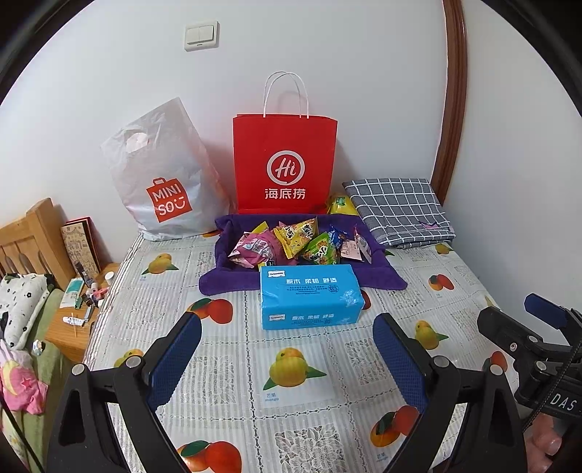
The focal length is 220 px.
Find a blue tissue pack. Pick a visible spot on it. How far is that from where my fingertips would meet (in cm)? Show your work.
Where the fingertips would meet: pixel (286, 311), depth ~ 13.1 cm
Blue tissue pack: pixel (304, 296), depth ~ 31.5 cm
Forward = object depth - fingertip depth = 31.5 - 13.1 = 18.4 cm
Right of the fingertips ~ 2.5 cm
Down from the fingertips ~ 2.8 cm
Distance = sqrt(forward**2 + right**2 + down**2) = sqrt(18.4**2 + 2.5**2 + 2.8**2) = 18.8 cm
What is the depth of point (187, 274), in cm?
41.4
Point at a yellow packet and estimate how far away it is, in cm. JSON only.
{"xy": [340, 204], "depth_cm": 57.7}
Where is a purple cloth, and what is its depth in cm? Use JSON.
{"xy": [229, 276], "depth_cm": 37.4}
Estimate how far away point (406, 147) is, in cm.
57.4
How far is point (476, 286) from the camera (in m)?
0.406
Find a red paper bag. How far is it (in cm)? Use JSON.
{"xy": [283, 155], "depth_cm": 45.2}
